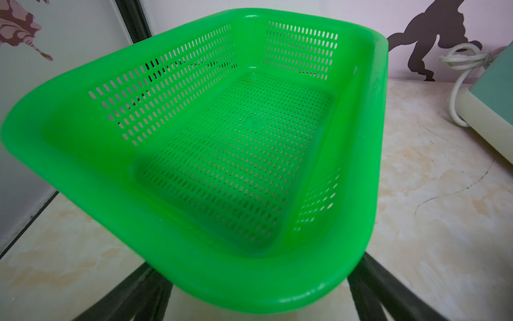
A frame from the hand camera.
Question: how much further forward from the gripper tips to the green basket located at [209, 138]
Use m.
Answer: 0.159

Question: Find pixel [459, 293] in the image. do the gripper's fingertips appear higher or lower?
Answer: higher

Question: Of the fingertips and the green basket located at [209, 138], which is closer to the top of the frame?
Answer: the green basket located at [209, 138]

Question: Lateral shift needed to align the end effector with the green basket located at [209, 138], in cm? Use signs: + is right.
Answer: -6.5

